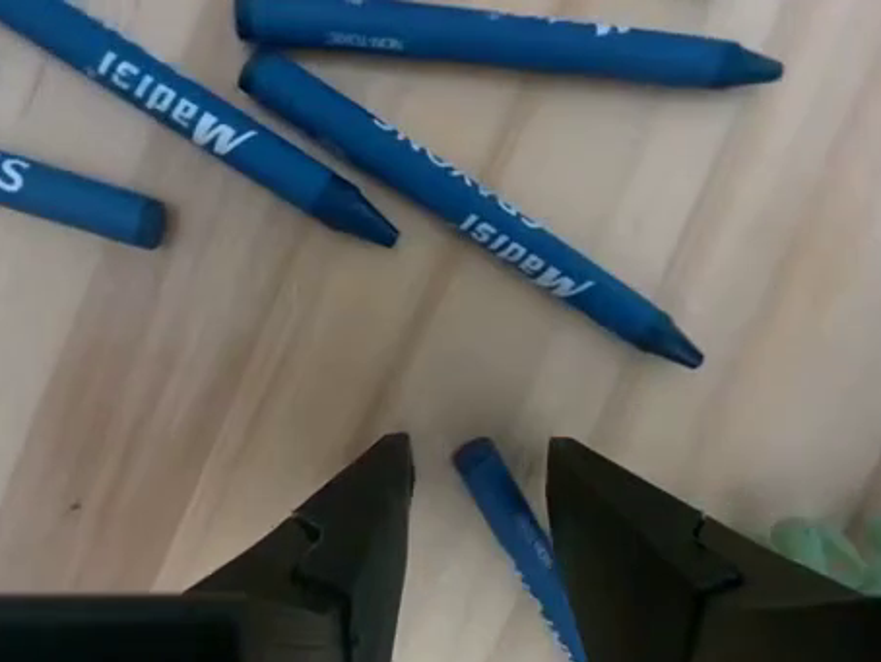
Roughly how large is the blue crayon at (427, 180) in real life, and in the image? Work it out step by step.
Physical size ≈ 8.6 cm
Opposite edges: (249, 62), (700, 362)
Size in the image = sqrt((700 - 249)^2 + (362 - 62)^2) = 542 px
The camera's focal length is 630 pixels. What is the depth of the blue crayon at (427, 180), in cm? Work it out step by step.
Distance = focal length * physical size / size in the image = 630 * 8.6 / 542 = 10.0 cm
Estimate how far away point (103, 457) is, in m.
0.101
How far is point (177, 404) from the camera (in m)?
0.102
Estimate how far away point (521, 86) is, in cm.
10.1
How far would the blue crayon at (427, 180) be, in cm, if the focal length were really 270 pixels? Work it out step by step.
Distance = focal length * physical size / size in the image = 270 * 8.6 / 542 = 4.3 cm
